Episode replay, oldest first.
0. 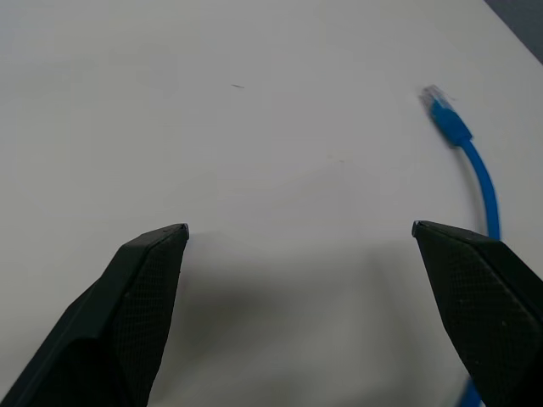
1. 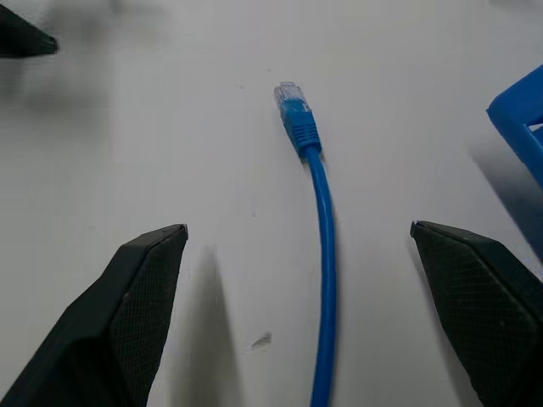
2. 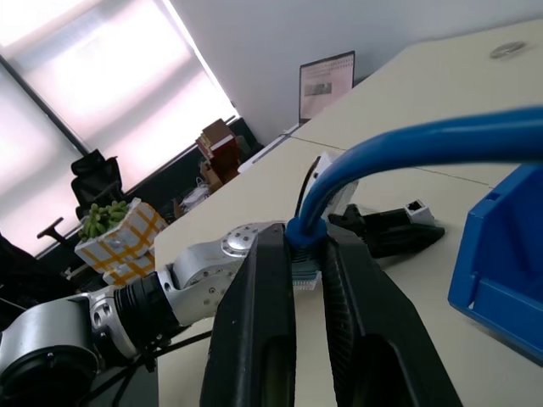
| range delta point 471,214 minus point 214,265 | -3.2 in |
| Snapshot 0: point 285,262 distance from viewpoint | 4.3 in |
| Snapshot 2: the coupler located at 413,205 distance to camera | 12.5 in |
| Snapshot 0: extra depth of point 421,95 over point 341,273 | 1.8 in |
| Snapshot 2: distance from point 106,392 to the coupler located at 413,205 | 12.4 in |
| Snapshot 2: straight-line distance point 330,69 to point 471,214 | 42.0 in |
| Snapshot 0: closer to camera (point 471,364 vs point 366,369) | Point 471,364 |
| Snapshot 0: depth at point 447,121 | 5.6 in |
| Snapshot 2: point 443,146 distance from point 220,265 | 9.5 in |
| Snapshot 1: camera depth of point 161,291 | 3.1 in |
